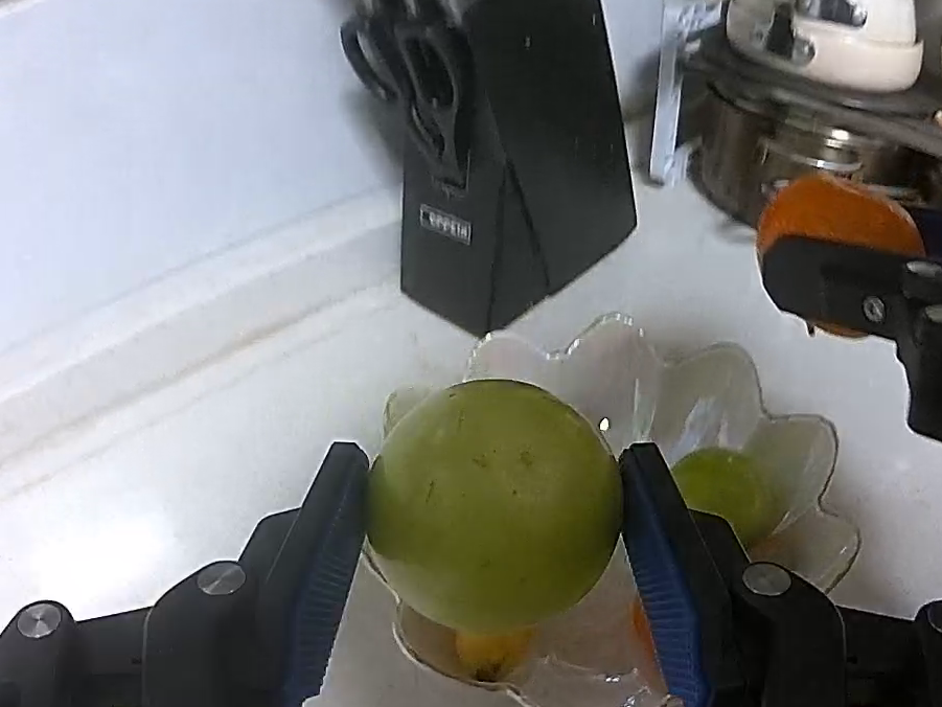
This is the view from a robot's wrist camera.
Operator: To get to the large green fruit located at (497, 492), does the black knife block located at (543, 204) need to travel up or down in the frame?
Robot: Down
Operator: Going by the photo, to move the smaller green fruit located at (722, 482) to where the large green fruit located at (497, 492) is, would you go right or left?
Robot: Left
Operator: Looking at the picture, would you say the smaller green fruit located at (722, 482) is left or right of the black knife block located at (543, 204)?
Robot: Right
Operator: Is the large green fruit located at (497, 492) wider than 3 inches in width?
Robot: Nope
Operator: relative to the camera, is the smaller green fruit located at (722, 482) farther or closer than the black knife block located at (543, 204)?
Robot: Closer
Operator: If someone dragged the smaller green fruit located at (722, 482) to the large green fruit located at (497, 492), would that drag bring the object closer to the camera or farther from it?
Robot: Closer
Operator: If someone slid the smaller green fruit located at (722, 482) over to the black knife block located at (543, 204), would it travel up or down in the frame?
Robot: Up
